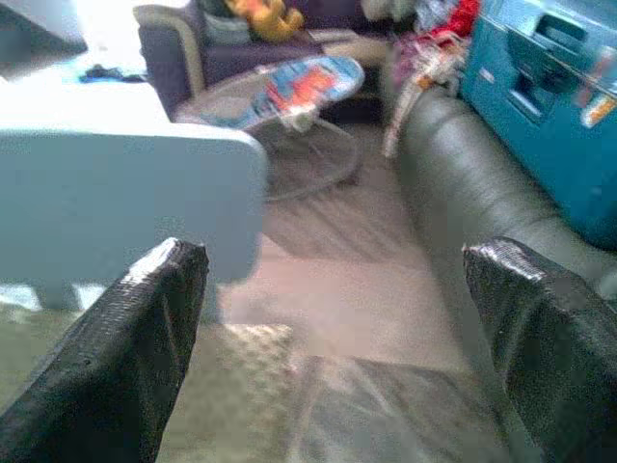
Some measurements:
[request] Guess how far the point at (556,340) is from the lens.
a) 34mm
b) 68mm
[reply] b
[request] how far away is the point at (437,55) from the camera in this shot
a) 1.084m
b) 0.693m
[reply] a
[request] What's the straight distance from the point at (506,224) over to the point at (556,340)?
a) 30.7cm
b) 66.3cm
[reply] b
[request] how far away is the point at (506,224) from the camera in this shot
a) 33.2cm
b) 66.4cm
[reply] b
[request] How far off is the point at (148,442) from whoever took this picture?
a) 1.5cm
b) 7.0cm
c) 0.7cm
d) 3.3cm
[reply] b
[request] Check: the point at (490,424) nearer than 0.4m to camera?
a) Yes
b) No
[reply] b
